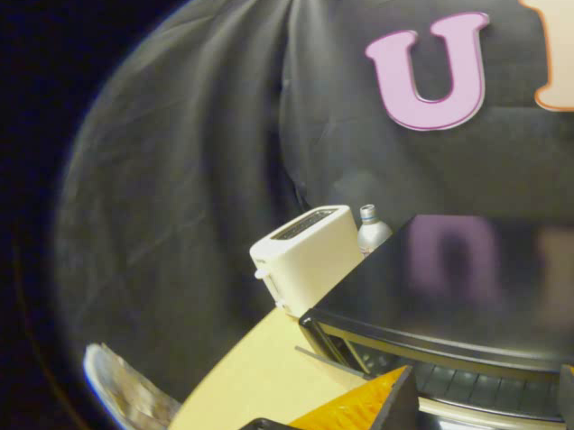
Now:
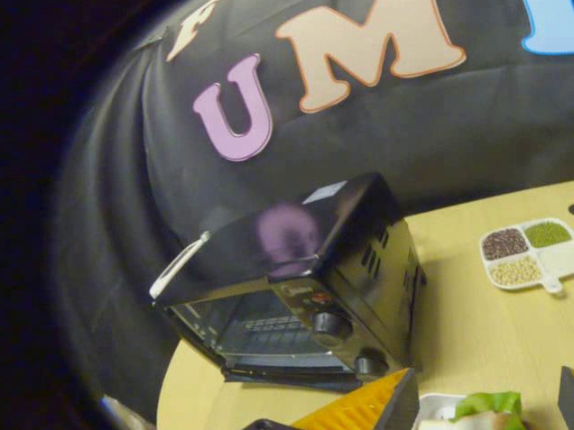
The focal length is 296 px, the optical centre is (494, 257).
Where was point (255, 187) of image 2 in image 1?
[422, 165]
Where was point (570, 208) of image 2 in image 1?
out of view
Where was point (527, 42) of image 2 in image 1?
out of view
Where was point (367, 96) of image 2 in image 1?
out of view
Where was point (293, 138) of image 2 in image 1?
[503, 128]
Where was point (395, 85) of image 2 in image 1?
out of view
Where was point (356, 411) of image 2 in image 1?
on the gripper
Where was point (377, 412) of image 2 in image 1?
on the gripper
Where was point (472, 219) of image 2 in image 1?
out of view
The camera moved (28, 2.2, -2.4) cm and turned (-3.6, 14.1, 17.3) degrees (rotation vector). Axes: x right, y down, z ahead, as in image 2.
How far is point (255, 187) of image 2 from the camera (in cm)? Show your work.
In image 1: (422, 165)
Lens distortion: too large to triangulate
Estimated depth ≈ 60.6 cm
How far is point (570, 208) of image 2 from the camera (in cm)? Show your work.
In image 1: out of view, so can't triangulate
Estimated depth ≈ 57.7 cm
